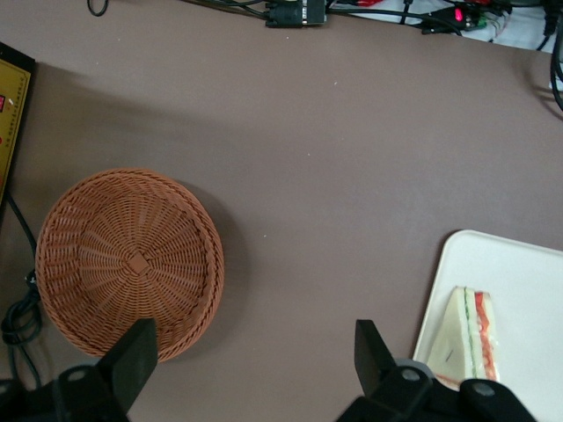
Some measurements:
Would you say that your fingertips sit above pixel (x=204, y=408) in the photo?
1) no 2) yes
2
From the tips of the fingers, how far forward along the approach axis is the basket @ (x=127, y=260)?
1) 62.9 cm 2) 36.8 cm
2
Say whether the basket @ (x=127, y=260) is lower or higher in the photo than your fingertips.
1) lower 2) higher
2
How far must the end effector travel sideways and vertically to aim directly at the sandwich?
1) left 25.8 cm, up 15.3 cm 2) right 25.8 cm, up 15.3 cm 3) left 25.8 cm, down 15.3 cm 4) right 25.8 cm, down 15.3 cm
4
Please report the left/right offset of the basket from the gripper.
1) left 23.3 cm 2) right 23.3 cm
1
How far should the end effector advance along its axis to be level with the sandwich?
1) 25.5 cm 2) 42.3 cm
1
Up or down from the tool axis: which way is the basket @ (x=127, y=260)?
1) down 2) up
1
